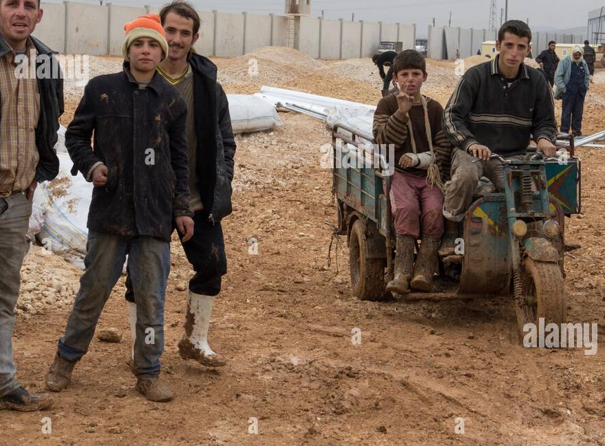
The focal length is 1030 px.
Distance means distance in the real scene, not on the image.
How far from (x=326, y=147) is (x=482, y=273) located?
948 centimetres

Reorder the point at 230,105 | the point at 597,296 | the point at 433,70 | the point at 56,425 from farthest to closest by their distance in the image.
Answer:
the point at 433,70
the point at 230,105
the point at 597,296
the point at 56,425

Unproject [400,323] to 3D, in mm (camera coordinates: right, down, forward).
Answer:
(723, 738, 7535)

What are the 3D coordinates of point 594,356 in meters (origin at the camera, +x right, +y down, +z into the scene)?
(1.88, 0.86, 6.57)

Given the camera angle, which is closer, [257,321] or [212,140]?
[212,140]

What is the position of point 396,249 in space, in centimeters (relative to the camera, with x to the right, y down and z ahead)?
(69, 19, 753)

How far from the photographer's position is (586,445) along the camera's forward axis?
199 inches

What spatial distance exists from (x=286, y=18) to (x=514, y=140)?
47.7 metres

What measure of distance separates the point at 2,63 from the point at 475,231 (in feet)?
11.3

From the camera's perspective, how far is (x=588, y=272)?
30.8 ft

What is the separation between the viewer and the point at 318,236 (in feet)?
37.2

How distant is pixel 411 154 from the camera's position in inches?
290

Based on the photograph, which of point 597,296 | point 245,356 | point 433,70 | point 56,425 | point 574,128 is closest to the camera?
point 56,425

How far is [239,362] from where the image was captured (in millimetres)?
6346

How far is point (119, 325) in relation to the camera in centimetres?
723

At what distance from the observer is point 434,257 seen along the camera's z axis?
7.36 metres

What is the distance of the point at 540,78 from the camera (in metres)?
7.25

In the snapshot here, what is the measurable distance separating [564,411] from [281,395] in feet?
5.10

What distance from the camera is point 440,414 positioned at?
545 cm

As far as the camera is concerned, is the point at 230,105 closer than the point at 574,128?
Yes

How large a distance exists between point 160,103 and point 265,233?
6.14 m

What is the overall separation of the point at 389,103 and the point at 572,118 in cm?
1469

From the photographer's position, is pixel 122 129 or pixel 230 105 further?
pixel 230 105
